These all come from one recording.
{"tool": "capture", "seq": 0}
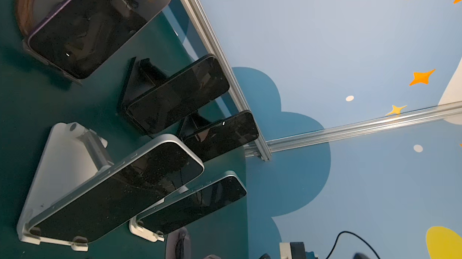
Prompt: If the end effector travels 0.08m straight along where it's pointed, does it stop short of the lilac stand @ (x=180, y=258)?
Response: yep

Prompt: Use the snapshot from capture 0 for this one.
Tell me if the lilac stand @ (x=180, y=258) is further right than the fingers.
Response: nope

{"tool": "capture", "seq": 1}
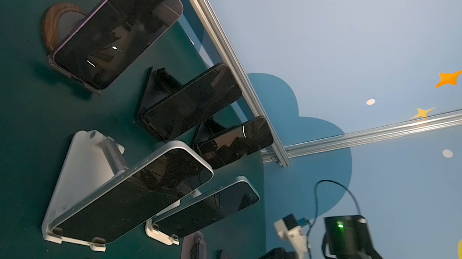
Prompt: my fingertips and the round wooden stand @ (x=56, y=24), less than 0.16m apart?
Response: nope

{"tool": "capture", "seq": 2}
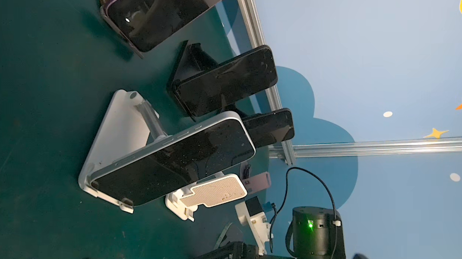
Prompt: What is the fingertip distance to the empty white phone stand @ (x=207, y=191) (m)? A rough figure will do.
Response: The fingertips are 0.25m from the empty white phone stand @ (x=207, y=191).

